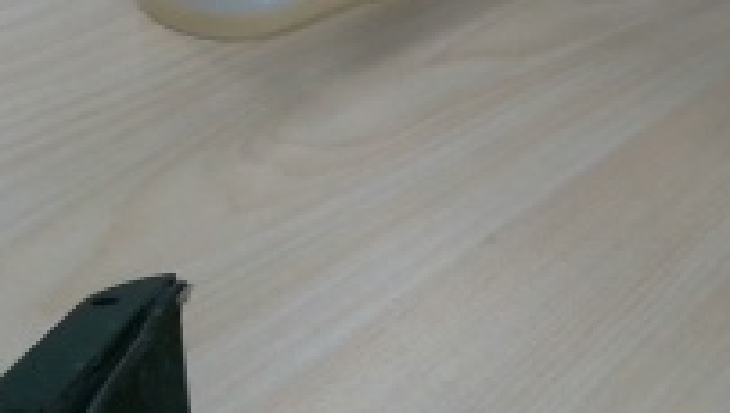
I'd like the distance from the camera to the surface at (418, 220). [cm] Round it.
23
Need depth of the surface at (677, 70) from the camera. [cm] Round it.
30
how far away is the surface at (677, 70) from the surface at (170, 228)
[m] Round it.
0.20
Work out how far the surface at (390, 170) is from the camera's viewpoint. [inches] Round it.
10
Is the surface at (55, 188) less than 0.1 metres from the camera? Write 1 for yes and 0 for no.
0
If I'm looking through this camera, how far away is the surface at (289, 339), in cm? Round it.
19
